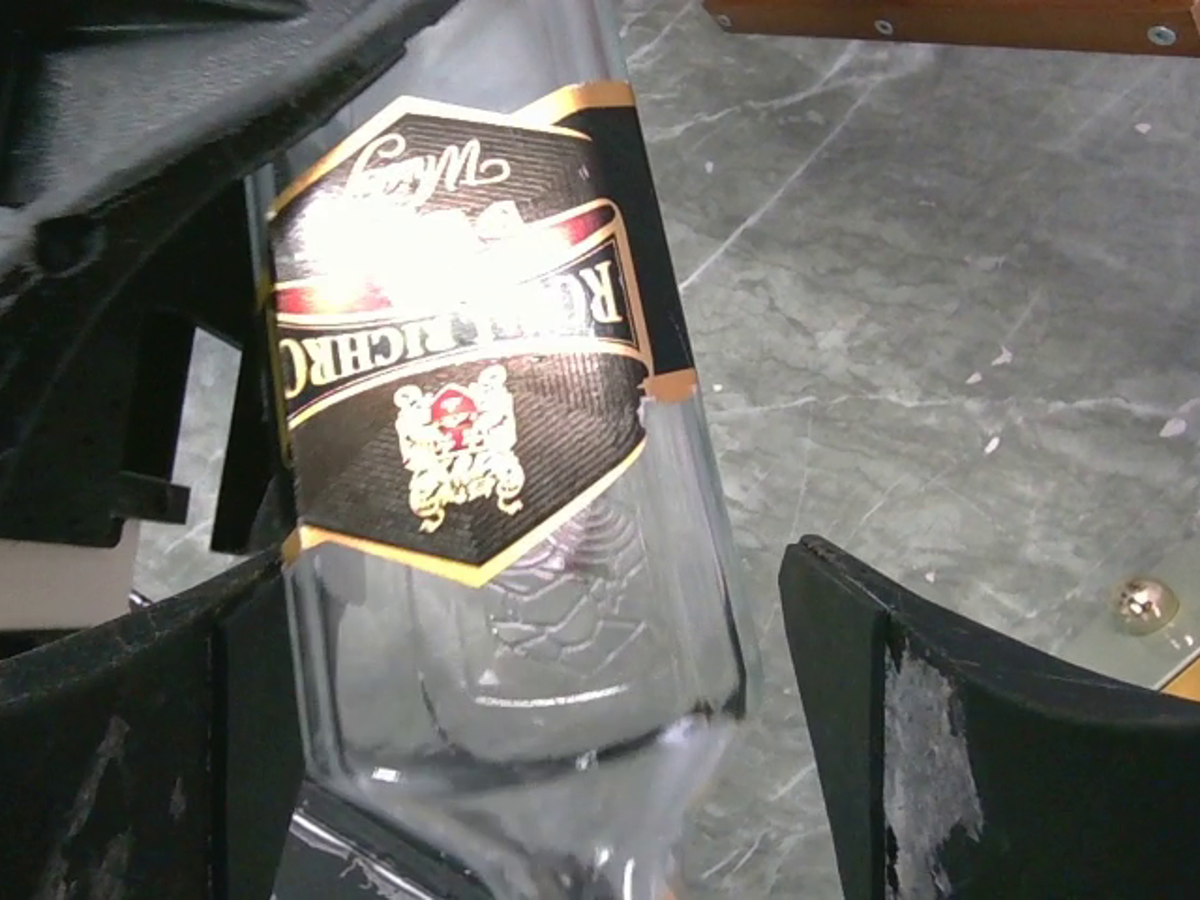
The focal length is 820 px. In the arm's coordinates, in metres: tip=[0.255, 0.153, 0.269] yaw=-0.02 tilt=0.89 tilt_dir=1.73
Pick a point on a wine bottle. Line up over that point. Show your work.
Wine bottle: pixel (520, 617)
Spot straight below the gripper: (566, 548)
Gap right in the picture ≈ 0.004 m
Gap up in the picture ≈ -0.004 m
Picture right, in the arm's axes = (cos(yaw), sin(yaw)) = (cos(-0.02), sin(-0.02)) = (1.000, -0.020)
Picture up, in the arm's axes = (-sin(yaw), cos(yaw)) = (0.020, 1.000)
Move = gap right × picture right + gap up × picture up = 0.004 × (1.000, -0.020) + (-0.004) × (0.020, 1.000) = (0.004, -0.004) m
Target = tip + move = (0.255, 0.153) + (0.004, -0.004) = (0.259, 0.149) m
Distance to move = √(0.004² + (-0.004)²) = 0.006 m
Lined up already (within 0.02 m)? 0.006 < 0.02, so yes
